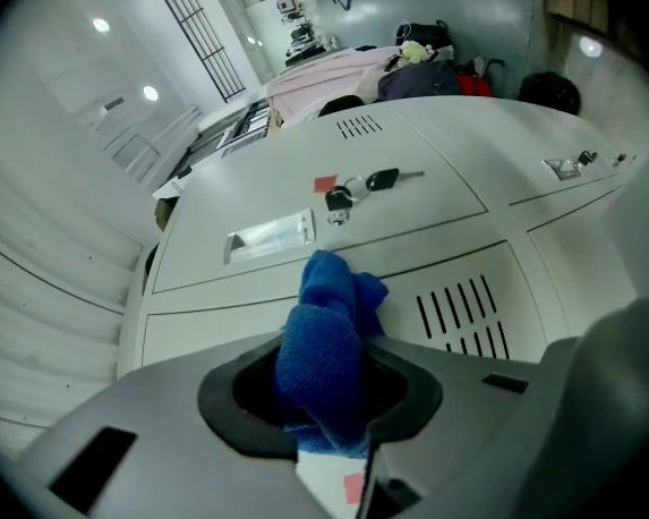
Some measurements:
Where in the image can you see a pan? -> pan not visible
Estimate the real-world distance between the point at 429,315 and the point at 436,382. Use cm. Just the number. -> 6.7
What's the distance between the cloth seen at 324,341 and the point at 423,222 (cm)? Just the number. -> 12.8
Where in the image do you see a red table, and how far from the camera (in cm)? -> red table not found
door visible? -> yes
